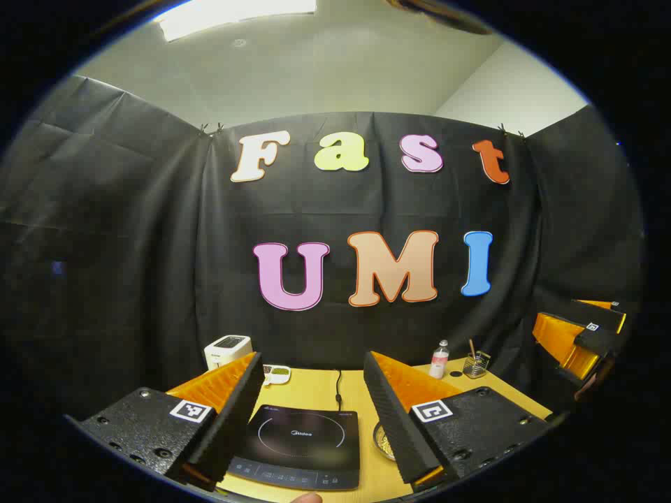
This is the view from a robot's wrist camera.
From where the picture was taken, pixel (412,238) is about 85.4cm away.
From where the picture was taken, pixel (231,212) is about 87.8cm away.
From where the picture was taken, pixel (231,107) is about 124.6cm away.
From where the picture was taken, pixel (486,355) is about 64.7cm away.
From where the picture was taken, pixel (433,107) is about 145.3cm away.
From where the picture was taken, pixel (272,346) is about 81.9cm away.
